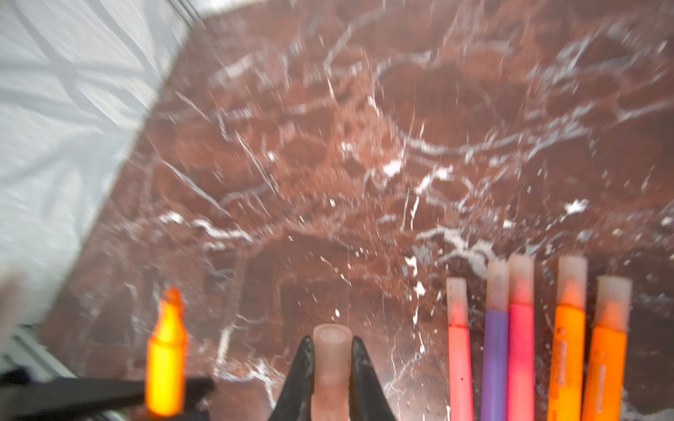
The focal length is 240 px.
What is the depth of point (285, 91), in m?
0.377
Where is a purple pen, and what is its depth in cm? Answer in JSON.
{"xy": [495, 358], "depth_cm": 17.6}
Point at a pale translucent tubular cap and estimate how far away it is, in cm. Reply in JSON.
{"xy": [572, 272], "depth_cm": 17.8}
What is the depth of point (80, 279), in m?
0.409
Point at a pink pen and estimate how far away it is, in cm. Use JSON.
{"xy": [457, 297], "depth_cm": 19.7}
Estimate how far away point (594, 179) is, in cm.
19.9
